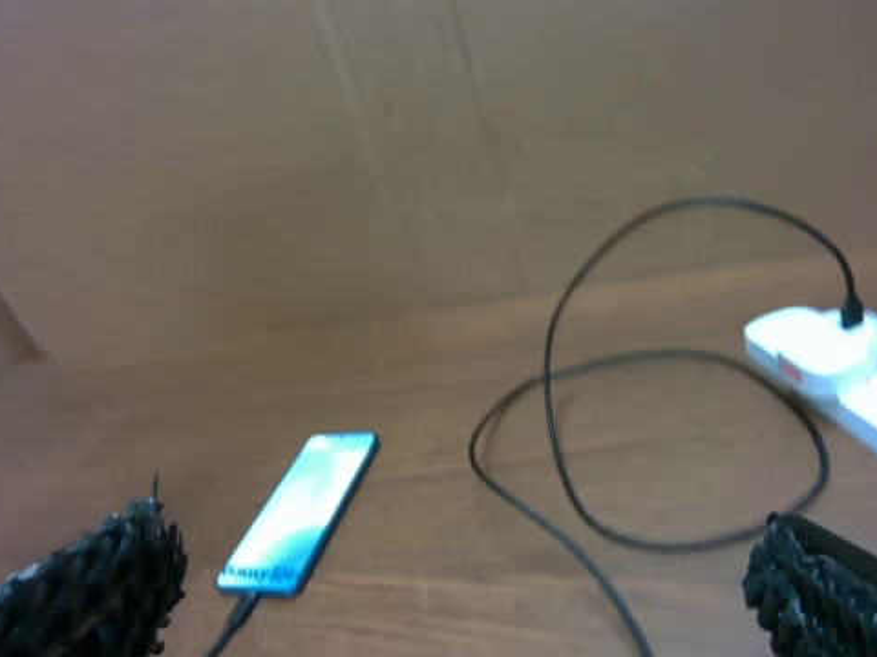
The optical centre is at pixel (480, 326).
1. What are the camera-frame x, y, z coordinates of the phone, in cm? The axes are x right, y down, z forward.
(-15.4, 17.8, 43.2)
